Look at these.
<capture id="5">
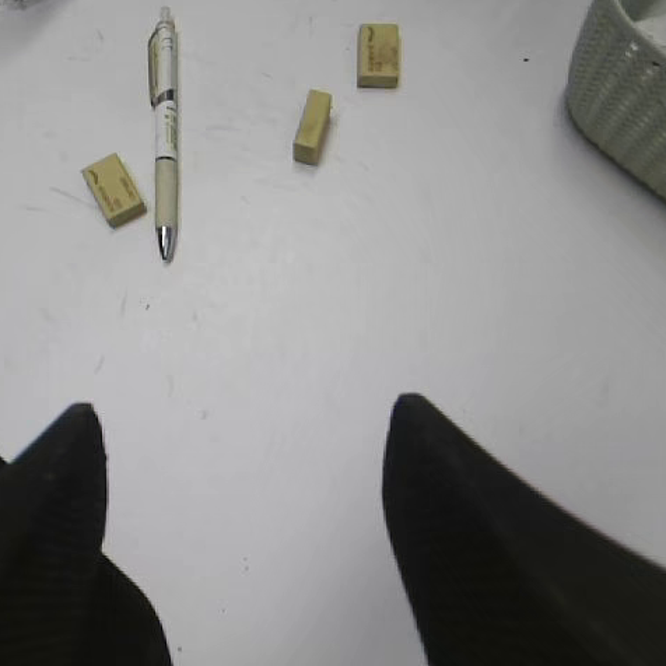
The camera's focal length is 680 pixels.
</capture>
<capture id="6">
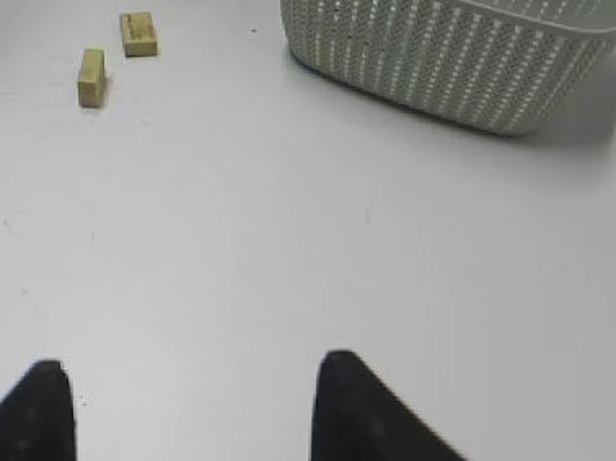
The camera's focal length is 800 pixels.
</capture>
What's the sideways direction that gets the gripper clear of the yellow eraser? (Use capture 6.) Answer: right
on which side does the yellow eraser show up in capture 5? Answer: left
